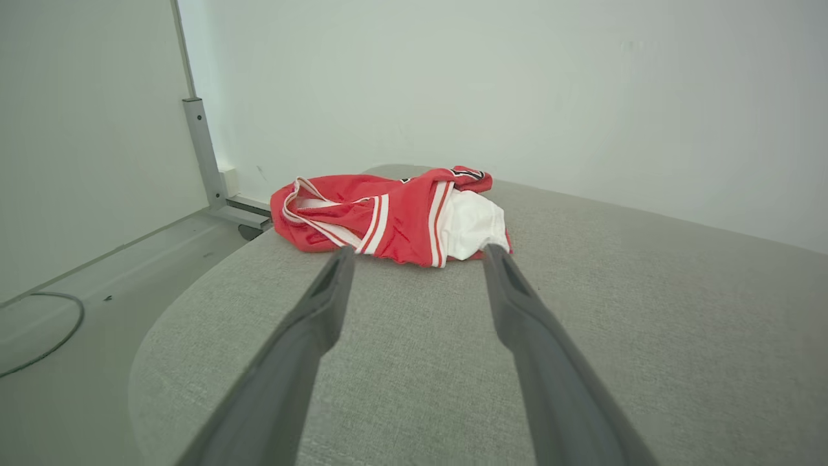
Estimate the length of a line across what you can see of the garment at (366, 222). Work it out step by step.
Physical size ≈ 25.0 cm
Edge pixels: (275, 229), (502, 213)
Apparent size = √((502 − 275)² + (229 − 213)²) = 228 px
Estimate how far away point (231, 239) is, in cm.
97.5
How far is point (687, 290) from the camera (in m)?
0.295
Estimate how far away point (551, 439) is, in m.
0.062
